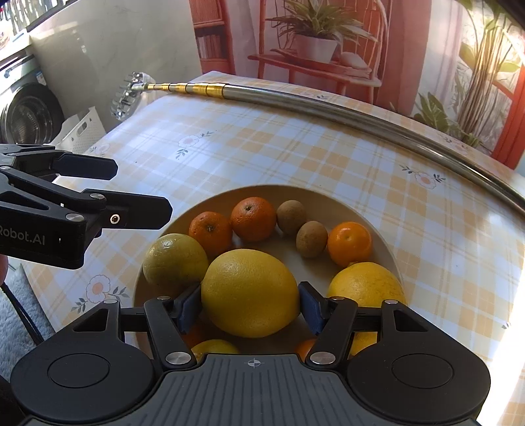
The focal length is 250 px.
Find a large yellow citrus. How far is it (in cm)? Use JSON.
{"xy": [249, 279], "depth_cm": 11.7}
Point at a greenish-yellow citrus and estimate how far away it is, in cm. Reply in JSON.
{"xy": [176, 259], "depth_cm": 15.5}
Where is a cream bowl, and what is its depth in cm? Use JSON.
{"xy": [328, 201], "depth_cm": 20.4}
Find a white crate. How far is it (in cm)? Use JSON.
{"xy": [82, 131], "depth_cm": 89.4}
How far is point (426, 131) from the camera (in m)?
0.327
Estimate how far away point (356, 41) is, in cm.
50.3
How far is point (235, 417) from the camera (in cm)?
3.9
